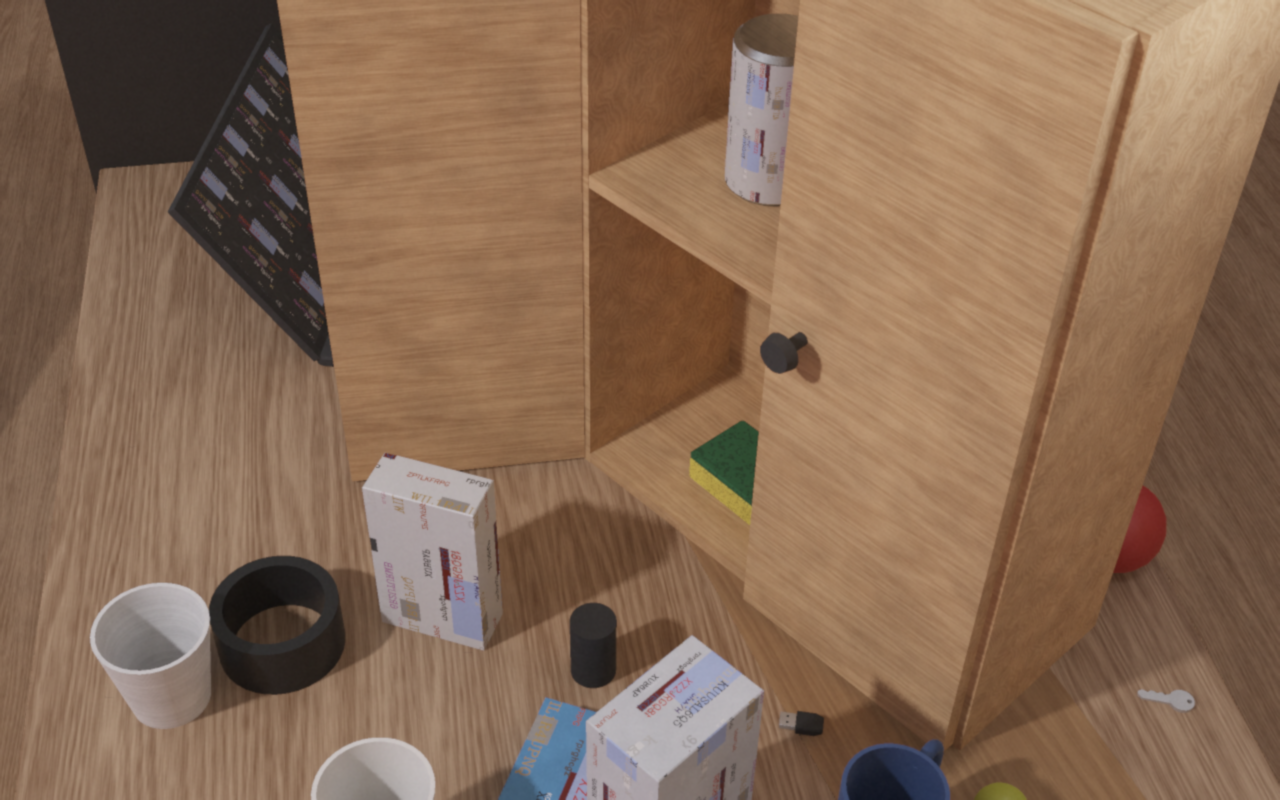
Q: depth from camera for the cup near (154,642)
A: 117.4 cm
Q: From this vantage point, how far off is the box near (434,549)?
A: 114.6 cm
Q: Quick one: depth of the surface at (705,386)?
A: 141.7 cm
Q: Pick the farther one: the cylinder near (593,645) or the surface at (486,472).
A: The surface at (486,472)
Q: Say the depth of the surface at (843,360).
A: 101.3 cm
